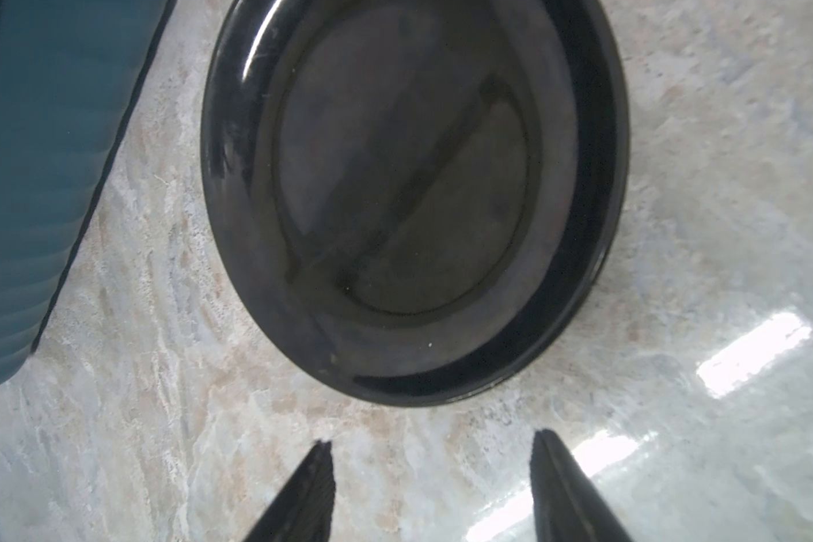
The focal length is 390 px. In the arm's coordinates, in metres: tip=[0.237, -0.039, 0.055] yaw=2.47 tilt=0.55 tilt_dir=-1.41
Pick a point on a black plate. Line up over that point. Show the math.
Black plate: pixel (416, 135)
Going straight down, the gripper lands at: (472, 404)
Gap right in the picture ≈ -0.023 m
Gap up in the picture ≈ 0.081 m
Picture right, in the arm's axes = (cos(yaw), sin(yaw)) = (cos(2.47), sin(2.47)) = (-0.783, 0.622)
Picture up, in the arm's axes = (-sin(yaw), cos(yaw)) = (-0.622, -0.783)
Move = gap right · picture right + gap up · picture up = -0.023 · (-0.783, 0.622) + 0.081 · (-0.622, -0.783) = (-0.032, -0.078) m
Goal = tip + move = (0.237, -0.039) + (-0.032, -0.078) = (0.205, -0.117) m
Length of the move = √((-0.032)² + (-0.078)²) = 0.084 m
Already lined up (within 0.02 m)? 0.084 ≥ 0.02, so no
